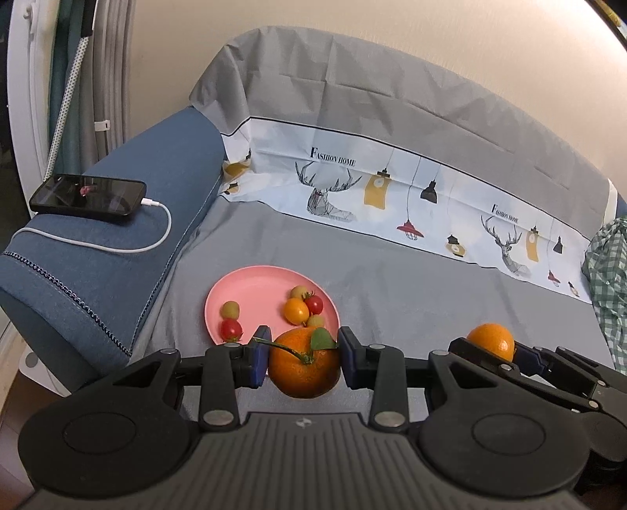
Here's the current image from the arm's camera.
**Question:** how much behind point (179, 175) is point (374, 93)
Give it in millimeters. Number only.
**Answer:** 200

**Question:** What's the depth of point (350, 71) in this frame? Give it in millimeters. Number only.
**Answer:** 618

**Question:** How distant is point (374, 93) from point (179, 175)? Give it in millimeters. Number only.
**Answer:** 517

